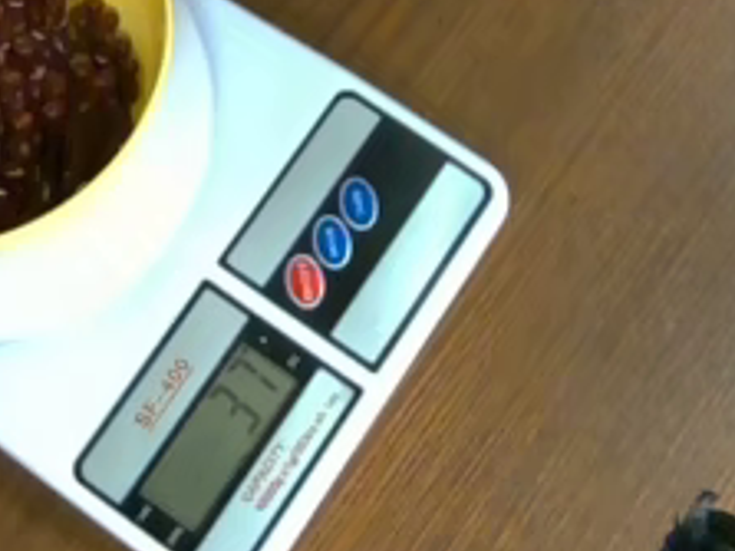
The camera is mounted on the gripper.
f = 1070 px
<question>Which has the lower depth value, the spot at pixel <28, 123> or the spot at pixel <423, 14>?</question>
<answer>the spot at pixel <28, 123></answer>
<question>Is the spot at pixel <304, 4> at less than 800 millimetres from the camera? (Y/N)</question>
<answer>Y</answer>
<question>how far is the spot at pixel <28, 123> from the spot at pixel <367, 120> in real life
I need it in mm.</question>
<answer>103 millimetres</answer>
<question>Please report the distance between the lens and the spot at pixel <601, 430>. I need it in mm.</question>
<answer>336 millimetres</answer>
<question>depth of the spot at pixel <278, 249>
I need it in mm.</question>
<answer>320 millimetres</answer>
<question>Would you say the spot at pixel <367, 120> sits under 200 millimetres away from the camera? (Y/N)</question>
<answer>N</answer>
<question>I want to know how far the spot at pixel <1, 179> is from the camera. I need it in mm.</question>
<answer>294 millimetres</answer>
